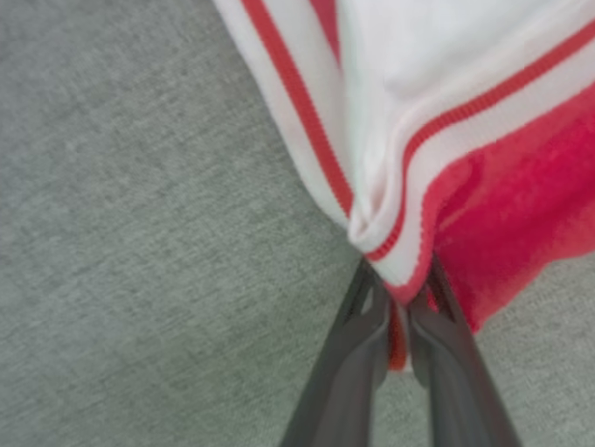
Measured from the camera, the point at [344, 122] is 3.5 inches away.
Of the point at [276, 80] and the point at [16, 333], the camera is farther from the point at [16, 333].
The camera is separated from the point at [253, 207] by 3.9 inches.
